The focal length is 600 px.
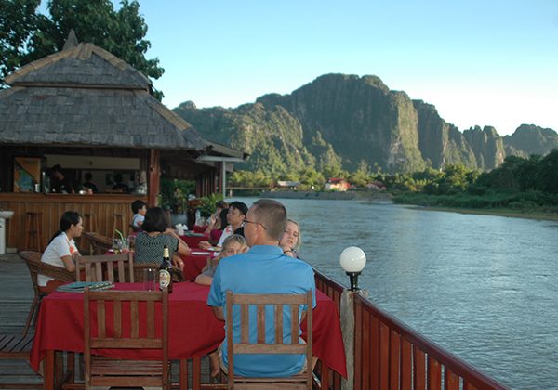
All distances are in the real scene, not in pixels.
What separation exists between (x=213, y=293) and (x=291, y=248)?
6.27 ft

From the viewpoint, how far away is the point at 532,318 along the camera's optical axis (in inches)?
425

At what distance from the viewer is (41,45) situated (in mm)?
19047

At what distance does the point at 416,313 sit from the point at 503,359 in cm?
291

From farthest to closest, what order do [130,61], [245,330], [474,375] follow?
[130,61]
[245,330]
[474,375]

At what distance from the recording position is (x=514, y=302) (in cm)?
1241

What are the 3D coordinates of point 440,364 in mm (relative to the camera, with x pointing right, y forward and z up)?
(649, 2412, -683)

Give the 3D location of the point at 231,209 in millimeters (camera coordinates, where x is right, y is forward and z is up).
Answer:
(-479, 5988, -144)

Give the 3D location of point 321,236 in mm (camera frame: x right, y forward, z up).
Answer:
(2092, 29625, -2046)

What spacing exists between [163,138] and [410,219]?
40.0m

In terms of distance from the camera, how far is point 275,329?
9.08 feet

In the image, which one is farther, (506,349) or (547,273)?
(547,273)

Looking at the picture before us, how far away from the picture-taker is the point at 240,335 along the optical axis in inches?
109

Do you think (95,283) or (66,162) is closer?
(95,283)

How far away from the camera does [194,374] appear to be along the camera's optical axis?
3.64 meters

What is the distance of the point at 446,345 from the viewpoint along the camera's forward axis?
840cm

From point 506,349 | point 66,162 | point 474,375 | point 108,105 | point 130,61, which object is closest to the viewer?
point 474,375

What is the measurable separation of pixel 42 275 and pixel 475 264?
16.5 metres

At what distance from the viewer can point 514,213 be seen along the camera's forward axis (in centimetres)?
5938

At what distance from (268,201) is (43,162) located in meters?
11.3

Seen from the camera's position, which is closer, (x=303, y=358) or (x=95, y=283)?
(x=303, y=358)

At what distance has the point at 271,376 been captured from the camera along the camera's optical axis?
2.84m

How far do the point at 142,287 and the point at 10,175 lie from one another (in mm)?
9995
